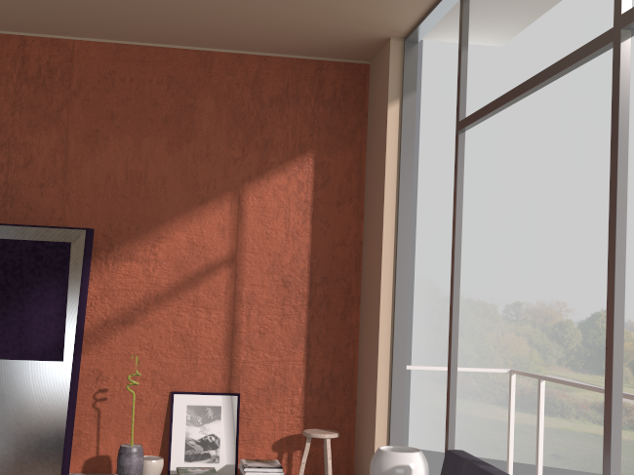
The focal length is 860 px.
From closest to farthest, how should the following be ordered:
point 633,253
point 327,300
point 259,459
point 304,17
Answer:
point 304,17
point 259,459
point 327,300
point 633,253

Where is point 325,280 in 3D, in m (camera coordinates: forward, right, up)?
(5.96, 0.06, -0.30)

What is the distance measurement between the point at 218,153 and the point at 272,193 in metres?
0.46

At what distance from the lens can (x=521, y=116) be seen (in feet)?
74.1

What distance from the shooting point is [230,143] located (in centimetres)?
591

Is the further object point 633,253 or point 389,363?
point 633,253

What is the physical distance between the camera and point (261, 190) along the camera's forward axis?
592 centimetres

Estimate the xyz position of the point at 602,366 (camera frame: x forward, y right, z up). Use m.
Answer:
(21.03, 6.89, -3.11)

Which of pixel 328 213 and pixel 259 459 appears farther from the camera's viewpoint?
pixel 328 213

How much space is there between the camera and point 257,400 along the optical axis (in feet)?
19.1

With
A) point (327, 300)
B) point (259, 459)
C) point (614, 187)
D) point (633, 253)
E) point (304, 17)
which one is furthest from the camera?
point (633, 253)

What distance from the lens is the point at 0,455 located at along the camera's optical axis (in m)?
5.07

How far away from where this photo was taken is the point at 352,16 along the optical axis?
5168mm

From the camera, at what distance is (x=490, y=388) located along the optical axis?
2235 cm

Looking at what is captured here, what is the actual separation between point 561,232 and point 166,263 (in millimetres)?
17545

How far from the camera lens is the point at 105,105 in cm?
579

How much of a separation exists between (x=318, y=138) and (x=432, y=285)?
58.3ft

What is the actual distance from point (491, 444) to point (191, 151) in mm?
18169

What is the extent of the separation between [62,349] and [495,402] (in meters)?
18.5

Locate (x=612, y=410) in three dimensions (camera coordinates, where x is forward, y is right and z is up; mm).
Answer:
(2741, 930, -545)

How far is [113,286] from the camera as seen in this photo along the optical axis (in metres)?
5.72

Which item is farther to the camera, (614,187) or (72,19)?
(72,19)

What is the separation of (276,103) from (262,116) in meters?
0.13
